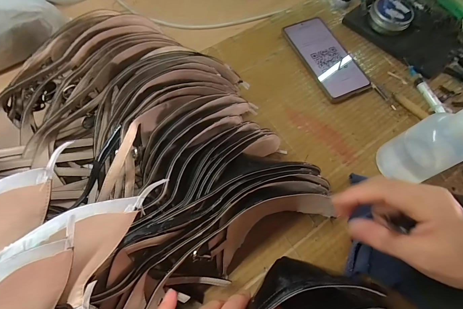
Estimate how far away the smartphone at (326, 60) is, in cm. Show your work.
Edge pixels: (298, 22), (353, 95)
Physical size across the line of sight ≈ 14.7 cm
Apparent size = √((353 - 298)² + (95 - 22)²) = 91 px
Focal length ≈ 250 px
Depth = focal length × physical size / apparent size = 250 × 14.7 / 91 = 40.4 cm
